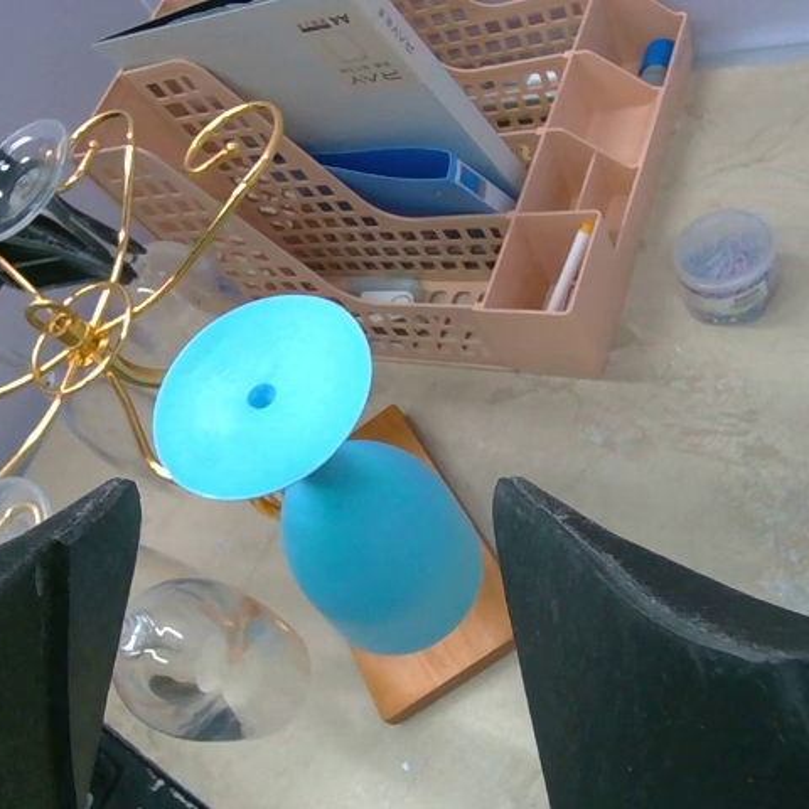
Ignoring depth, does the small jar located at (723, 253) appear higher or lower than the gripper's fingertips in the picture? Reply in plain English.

In the picture, the small jar located at (723, 253) appears higher than the gripper's fingertips.

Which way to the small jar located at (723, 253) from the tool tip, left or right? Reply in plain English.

From what I can see, right.

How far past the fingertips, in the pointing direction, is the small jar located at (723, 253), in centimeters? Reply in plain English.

30.0 cm ahead.

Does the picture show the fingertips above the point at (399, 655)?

Yes.

